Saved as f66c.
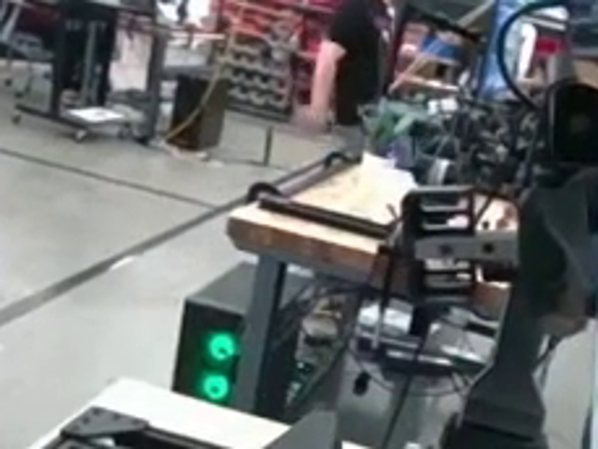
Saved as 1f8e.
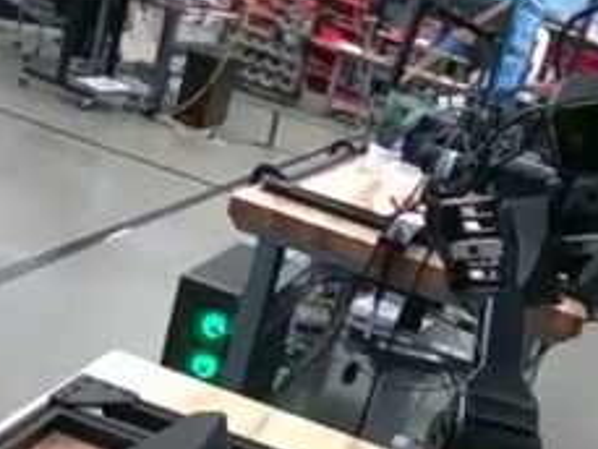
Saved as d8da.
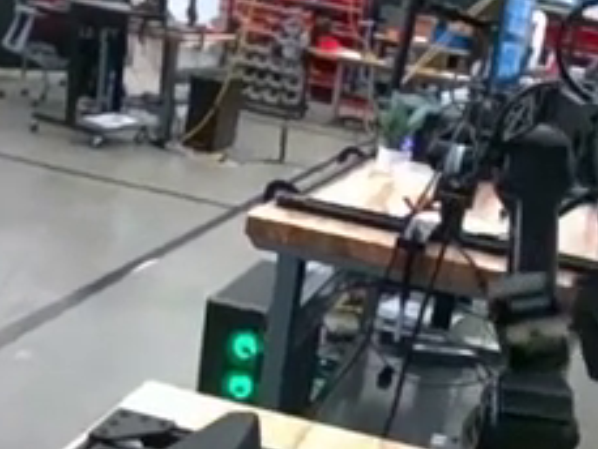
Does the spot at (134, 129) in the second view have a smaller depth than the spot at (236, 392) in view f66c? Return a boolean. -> False
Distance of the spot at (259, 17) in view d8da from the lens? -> 5.79 m
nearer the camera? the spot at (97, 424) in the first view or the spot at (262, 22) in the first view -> The spot at (97, 424) in the first view
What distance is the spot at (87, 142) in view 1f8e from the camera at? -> 5.42 m
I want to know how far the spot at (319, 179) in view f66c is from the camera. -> 2.33 m
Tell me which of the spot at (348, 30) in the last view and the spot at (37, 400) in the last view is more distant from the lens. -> The spot at (348, 30) in the last view
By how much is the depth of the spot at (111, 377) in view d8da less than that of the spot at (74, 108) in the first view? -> 3.22 m
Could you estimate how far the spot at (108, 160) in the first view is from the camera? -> 5.77 m
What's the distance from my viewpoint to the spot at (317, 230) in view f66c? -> 1.82 m
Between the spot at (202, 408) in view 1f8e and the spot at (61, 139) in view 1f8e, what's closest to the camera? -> The spot at (202, 408) in view 1f8e
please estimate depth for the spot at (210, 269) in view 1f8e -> 2.35 m
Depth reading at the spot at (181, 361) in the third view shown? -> 3.11 m
